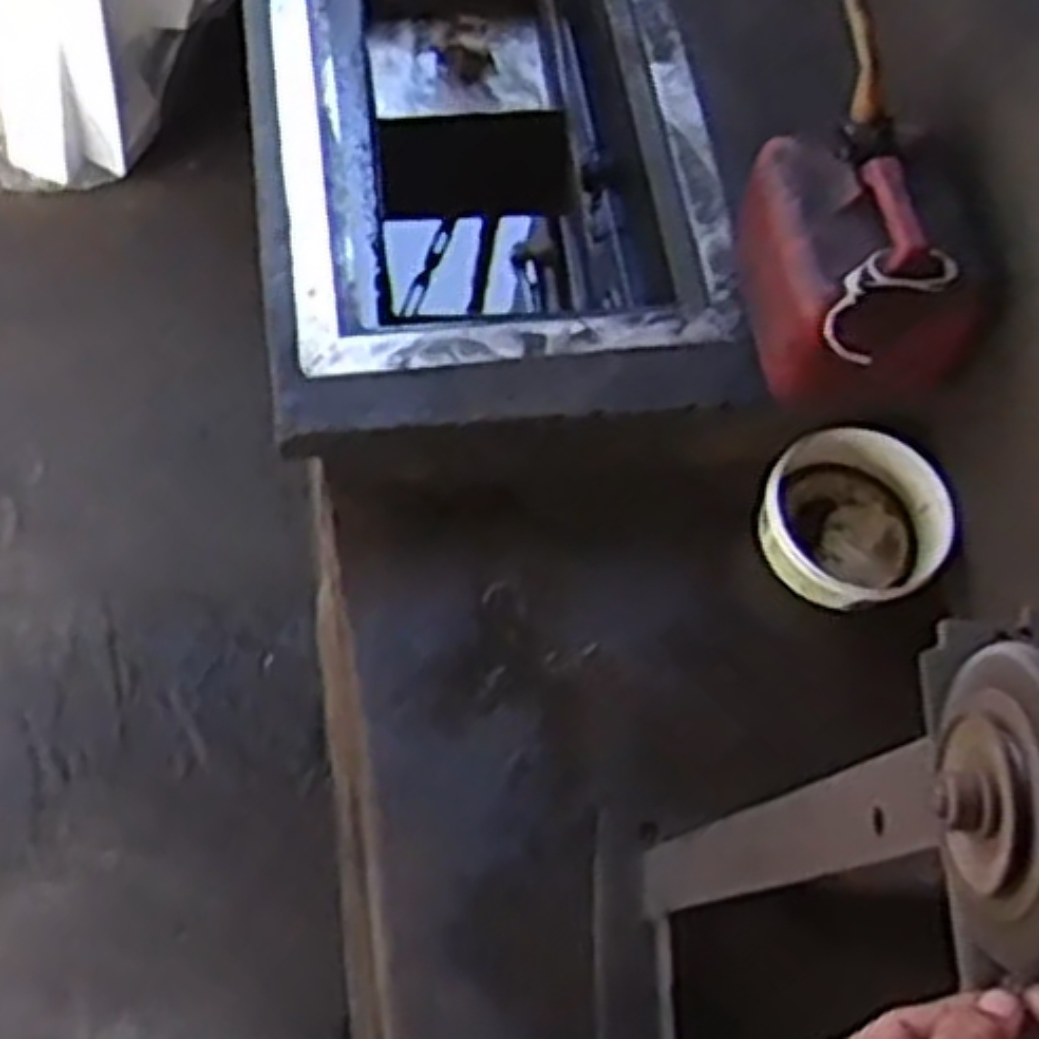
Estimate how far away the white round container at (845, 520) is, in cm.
157.7
